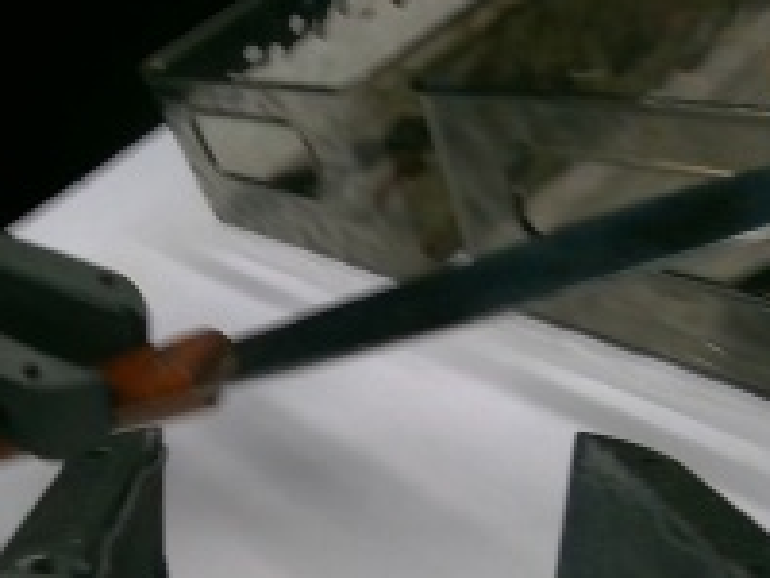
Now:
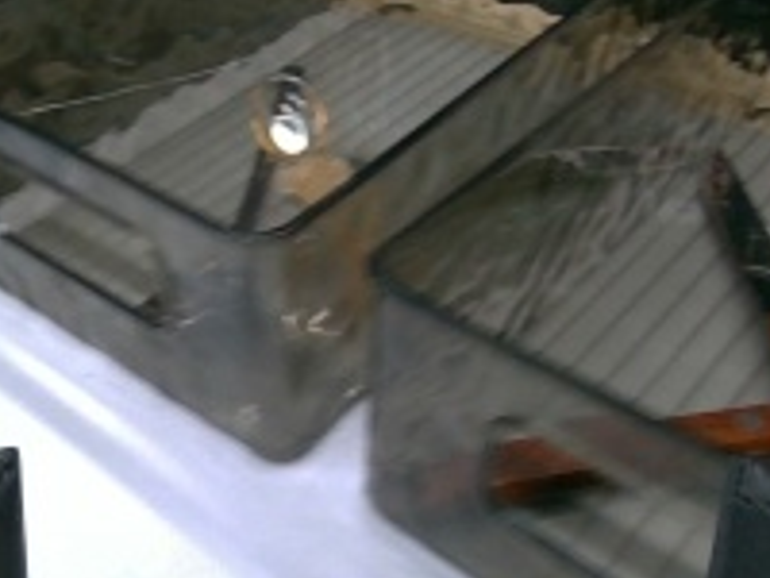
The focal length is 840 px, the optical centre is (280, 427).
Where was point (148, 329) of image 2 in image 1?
[760, 314]
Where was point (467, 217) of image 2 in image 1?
out of view
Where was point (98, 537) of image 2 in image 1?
hidden
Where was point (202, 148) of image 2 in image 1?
hidden
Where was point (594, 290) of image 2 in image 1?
out of view
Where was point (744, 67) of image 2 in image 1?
out of view
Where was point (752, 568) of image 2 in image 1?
on the gripper
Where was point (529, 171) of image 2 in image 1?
out of view
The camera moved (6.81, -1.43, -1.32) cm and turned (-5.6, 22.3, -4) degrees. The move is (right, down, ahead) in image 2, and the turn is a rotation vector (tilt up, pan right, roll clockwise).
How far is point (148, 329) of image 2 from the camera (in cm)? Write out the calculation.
Match in image 1: (760, 314)
Lens distortion: small
Without the rotation = (760, 314) rotated by (5.6, -22.3, 4) degrees = (402, 268)
Shift in x = 402 - 148 = 254 px
Pixels from centre = 402 - 280 = 122 px
Depth = (focal length × move right - pixels from centre × move ahead) / shift = (840 × 6.81 - 122 × (-1.32)) / 254 = (5720.4 - (-161.04)) / 254 = 5881.44 / 254 = 23.2 cm
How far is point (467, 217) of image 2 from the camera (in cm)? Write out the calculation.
Match in image 1: out of view, so can't triangulate
Depth ≈ 18.2 cm
